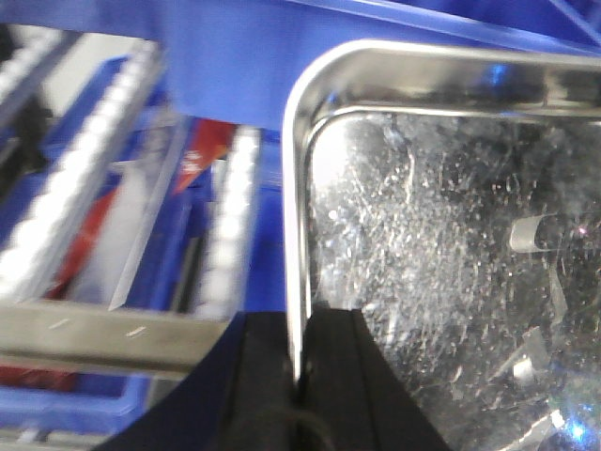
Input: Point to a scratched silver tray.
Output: [441, 236]
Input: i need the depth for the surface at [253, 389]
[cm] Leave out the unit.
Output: 8.4
